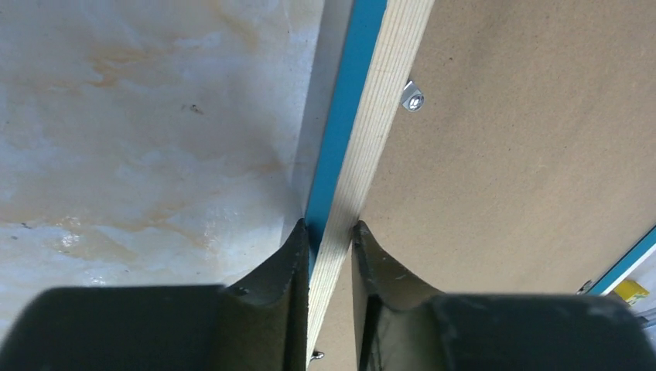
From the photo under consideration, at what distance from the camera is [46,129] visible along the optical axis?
95 mm

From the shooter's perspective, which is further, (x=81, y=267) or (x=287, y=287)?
(x=81, y=267)

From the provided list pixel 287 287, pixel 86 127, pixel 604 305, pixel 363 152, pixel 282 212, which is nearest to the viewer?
pixel 604 305

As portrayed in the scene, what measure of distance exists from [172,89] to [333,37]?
5.2 centimetres

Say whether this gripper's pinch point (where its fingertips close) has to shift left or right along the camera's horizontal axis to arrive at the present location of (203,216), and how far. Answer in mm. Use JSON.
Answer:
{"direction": "left", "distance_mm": 52}

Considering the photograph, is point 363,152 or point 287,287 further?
point 363,152

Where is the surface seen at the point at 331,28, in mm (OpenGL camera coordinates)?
(-1, 50, -106)

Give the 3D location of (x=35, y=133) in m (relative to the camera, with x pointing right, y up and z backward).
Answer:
(-0.086, 0.015, -0.095)

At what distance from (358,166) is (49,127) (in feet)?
0.320

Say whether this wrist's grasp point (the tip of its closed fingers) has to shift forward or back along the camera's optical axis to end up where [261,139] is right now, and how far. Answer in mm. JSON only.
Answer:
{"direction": "back", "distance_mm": 28}

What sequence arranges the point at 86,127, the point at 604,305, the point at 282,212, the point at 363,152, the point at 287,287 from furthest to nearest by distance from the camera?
the point at 282,212 → the point at 363,152 → the point at 86,127 → the point at 287,287 → the point at 604,305

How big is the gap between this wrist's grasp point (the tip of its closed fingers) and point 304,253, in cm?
3.5

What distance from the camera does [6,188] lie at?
101 millimetres

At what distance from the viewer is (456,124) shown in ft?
0.473

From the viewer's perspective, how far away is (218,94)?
0.349 feet

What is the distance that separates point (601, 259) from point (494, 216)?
18.4 centimetres

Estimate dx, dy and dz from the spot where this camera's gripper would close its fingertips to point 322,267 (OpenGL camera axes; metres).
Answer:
(-0.005, -0.017, -0.002)

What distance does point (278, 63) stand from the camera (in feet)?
0.351

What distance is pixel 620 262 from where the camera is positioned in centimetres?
31.4

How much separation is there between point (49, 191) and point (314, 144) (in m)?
0.089

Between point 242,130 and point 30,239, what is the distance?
3.22 inches

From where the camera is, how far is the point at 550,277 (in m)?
0.284

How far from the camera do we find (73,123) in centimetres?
9.7

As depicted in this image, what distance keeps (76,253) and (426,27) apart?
0.491 feet

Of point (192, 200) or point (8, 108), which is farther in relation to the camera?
point (192, 200)

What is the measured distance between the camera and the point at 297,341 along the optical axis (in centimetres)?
9.7

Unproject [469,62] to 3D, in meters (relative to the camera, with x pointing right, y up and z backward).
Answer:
(0.052, 0.047, -0.127)
